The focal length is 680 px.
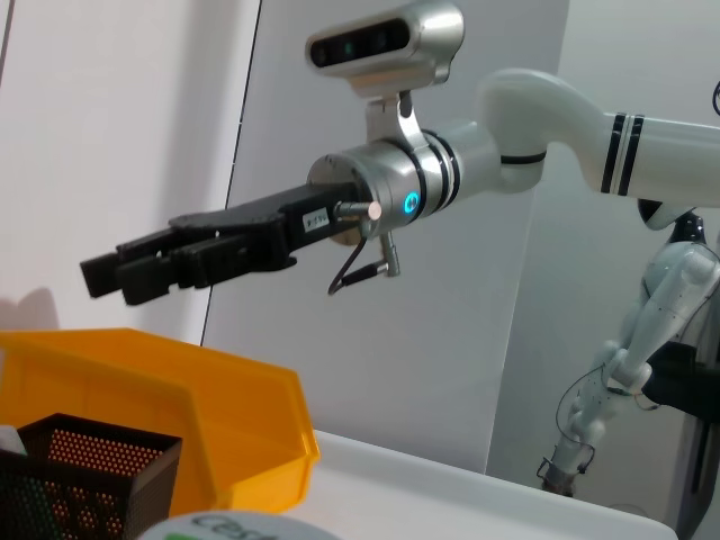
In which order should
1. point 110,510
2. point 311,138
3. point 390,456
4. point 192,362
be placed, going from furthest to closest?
point 311,138
point 390,456
point 192,362
point 110,510

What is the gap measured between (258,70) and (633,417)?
1596mm

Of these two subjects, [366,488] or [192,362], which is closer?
[192,362]

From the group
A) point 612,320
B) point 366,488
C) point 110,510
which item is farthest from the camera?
point 612,320

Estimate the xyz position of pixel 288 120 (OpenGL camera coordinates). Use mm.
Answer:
(-84, 200, -902)

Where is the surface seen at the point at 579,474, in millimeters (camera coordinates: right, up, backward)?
(607, -539, -1845)

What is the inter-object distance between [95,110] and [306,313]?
1.189ft

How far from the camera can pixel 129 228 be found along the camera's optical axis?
0.735 m

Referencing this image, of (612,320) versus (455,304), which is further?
(612,320)

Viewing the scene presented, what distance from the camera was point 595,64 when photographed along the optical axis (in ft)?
7.260

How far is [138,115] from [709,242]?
1.815 metres

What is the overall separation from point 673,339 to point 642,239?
0.408 meters

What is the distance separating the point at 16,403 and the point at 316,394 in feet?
1.443

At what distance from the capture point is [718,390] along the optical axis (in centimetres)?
172.0

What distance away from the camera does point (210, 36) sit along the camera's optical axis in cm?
82.2

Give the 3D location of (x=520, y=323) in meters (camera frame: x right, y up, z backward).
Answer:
(0.533, -0.161, -2.181)

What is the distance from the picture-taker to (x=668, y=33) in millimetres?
2168

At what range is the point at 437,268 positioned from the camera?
85.3cm

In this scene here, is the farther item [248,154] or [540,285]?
[540,285]

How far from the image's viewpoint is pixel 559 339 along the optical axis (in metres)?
2.147

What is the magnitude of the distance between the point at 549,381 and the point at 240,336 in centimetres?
148.0

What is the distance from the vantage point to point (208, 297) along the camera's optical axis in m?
0.917

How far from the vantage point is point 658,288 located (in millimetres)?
1746
